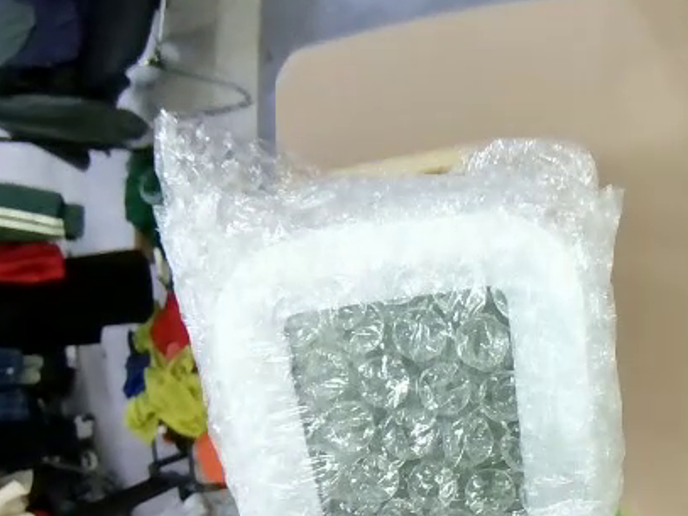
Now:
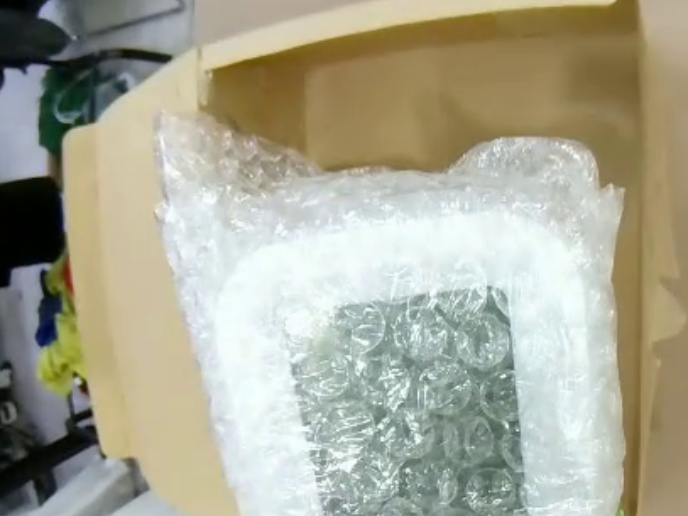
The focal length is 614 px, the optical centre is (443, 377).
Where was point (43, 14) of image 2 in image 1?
[121, 104]
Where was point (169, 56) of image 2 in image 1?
hidden
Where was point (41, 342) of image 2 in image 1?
[128, 393]
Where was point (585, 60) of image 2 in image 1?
hidden
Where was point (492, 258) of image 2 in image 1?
moved
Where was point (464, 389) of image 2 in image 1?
moved
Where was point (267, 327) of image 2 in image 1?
moved
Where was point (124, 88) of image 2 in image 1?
hidden
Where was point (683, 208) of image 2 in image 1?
hidden
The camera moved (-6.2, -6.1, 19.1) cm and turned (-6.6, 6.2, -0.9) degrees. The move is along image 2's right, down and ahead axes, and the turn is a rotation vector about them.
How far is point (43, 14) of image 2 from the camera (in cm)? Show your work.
Match in image 1: (121, 104)
Lens distortion: too large to triangulate
Estimated depth ≈ 145.7 cm
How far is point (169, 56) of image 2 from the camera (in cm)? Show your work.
Match in image 1: hidden, so can't triangulate
Estimated depth ≈ 133.4 cm
